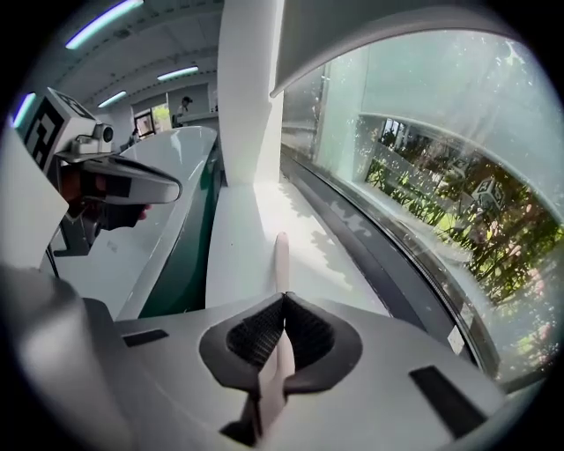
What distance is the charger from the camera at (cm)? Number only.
No charger in view
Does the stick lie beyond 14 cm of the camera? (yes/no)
Yes
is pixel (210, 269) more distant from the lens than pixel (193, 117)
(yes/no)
No
